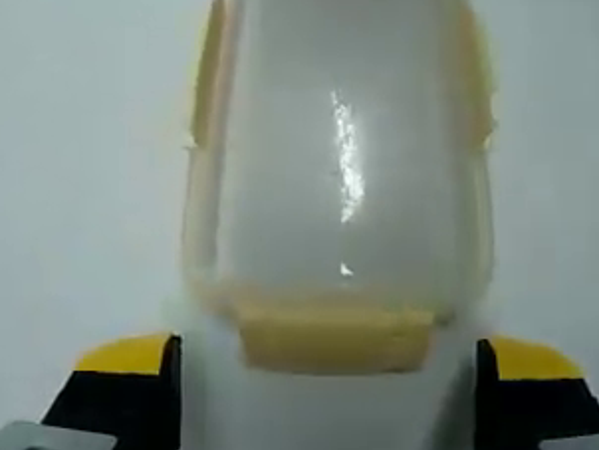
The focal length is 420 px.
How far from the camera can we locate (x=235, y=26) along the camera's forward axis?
0.565 ft

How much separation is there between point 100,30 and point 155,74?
0.050 m

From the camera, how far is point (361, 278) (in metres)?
0.146

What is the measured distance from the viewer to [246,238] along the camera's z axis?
154 millimetres

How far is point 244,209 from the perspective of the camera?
0.511ft

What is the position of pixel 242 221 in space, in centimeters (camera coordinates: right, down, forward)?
(-2.1, -0.1, 15.5)

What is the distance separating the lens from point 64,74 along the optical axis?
179mm

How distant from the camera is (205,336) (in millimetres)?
148

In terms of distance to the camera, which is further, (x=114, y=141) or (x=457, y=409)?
(x=114, y=141)

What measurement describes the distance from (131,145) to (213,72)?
0.047 meters

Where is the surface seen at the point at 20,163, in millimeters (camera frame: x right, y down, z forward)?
(-137, -23, 172)

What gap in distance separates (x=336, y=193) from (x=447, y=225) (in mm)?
43

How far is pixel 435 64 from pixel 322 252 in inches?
3.56

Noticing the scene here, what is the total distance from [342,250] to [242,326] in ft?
0.144

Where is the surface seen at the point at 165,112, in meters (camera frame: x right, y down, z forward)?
(-0.058, -0.046, 0.167)

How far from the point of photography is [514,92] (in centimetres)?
15.4

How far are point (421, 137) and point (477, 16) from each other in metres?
0.070

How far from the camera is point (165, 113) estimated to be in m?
0.167

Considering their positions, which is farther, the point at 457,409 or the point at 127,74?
the point at 127,74

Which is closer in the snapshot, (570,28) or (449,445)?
(449,445)

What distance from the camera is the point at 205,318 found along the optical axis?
0.150 metres
